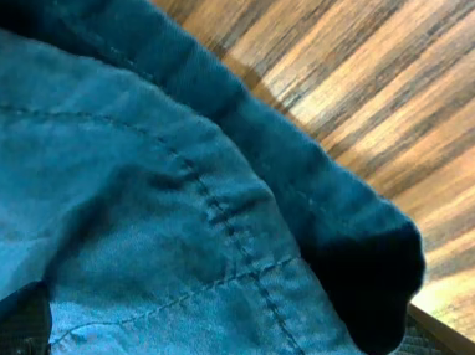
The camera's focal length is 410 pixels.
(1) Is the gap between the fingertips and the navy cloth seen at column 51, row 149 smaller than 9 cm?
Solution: Yep.
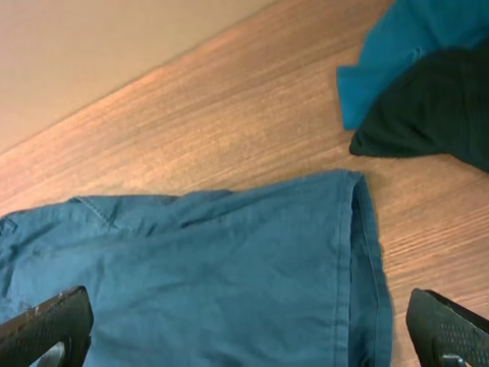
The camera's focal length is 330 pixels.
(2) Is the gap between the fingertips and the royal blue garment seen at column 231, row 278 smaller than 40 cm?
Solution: Yep.
